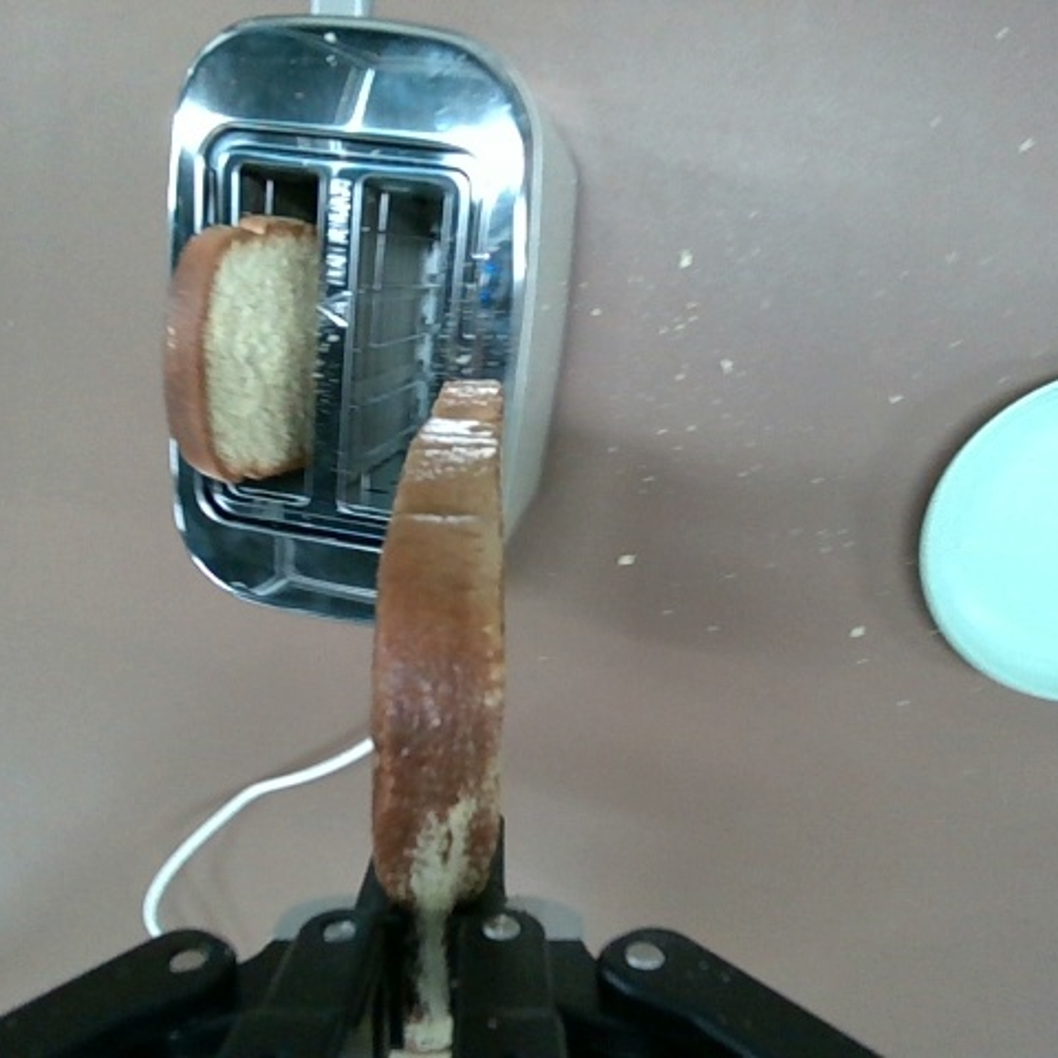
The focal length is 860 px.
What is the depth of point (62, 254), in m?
0.55
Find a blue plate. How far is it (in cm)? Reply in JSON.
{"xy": [1056, 527], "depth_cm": 49.1}
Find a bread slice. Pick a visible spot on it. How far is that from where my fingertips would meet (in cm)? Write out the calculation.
Where the fingertips would meet: pixel (441, 861), depth ≈ 16.4 cm
Bread slice: pixel (439, 671), depth ≈ 11.7 cm
Forward = object depth − fingertip depth = 11.7 − 16.4 = -4.7 cm
Right of the fingertips ≈ 0.3 cm
Down from the fingertips ≈ -4.4 cm
Total distance = √(forward² + right² + down²) = √((-4.7)² + 0.3² + (-4.4)²) = 6.4 cm
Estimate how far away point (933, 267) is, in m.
0.47
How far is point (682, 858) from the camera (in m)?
0.61
